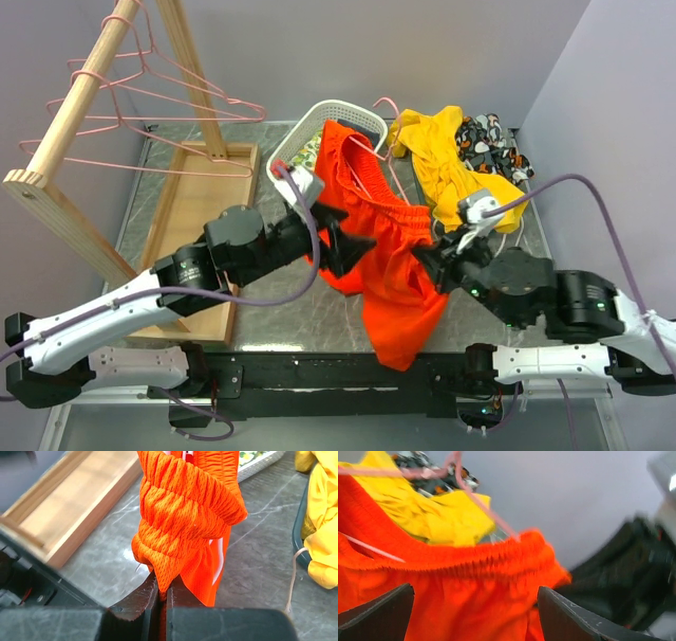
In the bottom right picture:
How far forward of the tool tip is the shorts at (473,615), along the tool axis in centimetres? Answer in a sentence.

The forward distance from the fingertips along the tool axis to the shorts at (473,615) is 4 cm.

